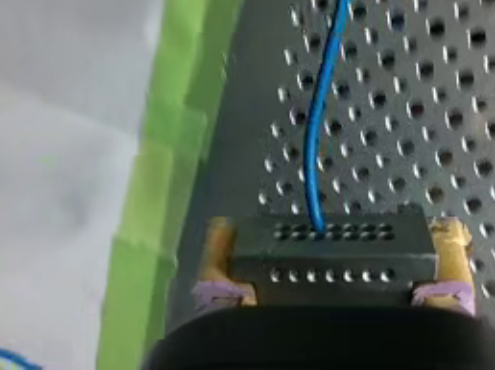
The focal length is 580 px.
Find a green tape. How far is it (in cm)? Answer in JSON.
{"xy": [188, 75], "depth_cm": 30.6}
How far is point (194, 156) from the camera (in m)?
0.32
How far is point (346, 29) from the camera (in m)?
0.28
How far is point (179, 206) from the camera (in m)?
0.32
